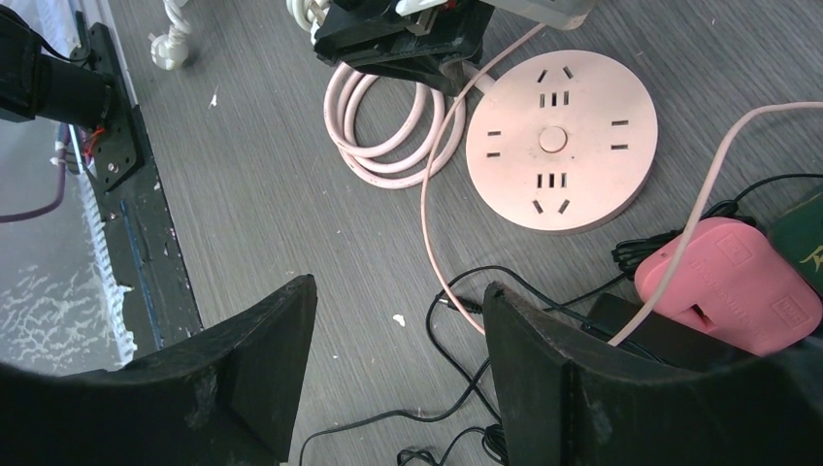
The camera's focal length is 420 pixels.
So how far away from us is the pink adapter in this picture?
(A) 18.9 cm (B) 10.9 cm
A
With respect to the gripper, is the pink adapter located on the left or on the right?
(A) left (B) right
B
